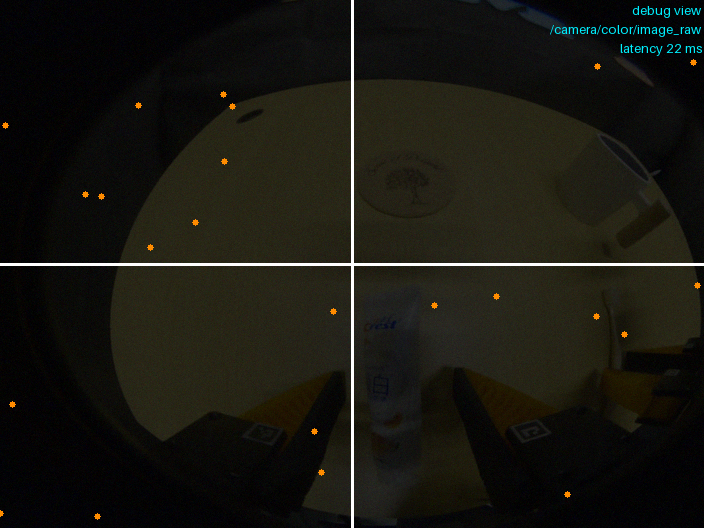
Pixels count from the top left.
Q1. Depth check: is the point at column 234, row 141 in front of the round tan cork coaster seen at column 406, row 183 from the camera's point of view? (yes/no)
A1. No.

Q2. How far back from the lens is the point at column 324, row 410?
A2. 10.8 centimetres.

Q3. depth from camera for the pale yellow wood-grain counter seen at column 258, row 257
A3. 22.0 centimetres.

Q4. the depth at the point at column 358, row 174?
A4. 24.2 centimetres.

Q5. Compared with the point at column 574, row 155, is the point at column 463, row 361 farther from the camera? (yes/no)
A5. No.

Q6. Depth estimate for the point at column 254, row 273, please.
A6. 21.3 centimetres.

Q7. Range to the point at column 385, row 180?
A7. 23.4 centimetres.

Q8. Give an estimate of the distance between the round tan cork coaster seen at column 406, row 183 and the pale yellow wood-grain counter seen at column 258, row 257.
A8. 17.3 centimetres.

